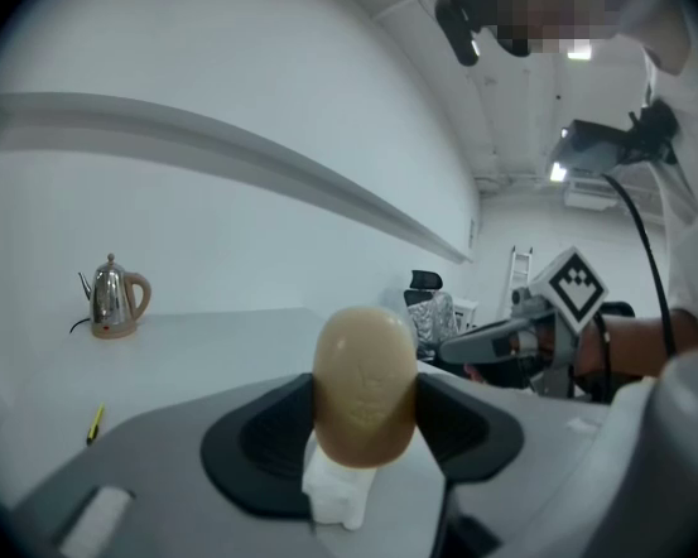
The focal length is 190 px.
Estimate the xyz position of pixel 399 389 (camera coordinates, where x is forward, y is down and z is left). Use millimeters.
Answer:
(78, 51, -23)

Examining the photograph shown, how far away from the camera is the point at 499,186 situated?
290.5cm

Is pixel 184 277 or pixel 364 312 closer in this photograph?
pixel 364 312

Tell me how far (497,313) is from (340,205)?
3.68 meters

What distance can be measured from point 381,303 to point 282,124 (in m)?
1.36

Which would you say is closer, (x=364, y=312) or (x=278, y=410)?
(x=278, y=410)

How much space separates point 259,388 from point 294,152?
85.4 centimetres

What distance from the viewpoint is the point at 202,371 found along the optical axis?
342mm

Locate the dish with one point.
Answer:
(335,491)

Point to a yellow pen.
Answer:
(96,423)

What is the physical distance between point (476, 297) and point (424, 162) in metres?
3.08

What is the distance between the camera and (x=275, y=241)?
85.7 centimetres

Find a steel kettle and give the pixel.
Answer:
[112,299]

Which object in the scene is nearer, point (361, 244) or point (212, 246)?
point (212, 246)

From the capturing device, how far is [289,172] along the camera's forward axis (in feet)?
2.72

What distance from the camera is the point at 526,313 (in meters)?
0.15

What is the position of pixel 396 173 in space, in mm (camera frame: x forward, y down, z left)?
(1186, -725, -320)

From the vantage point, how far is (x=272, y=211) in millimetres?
814

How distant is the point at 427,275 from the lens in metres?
1.50

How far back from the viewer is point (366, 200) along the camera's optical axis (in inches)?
46.06
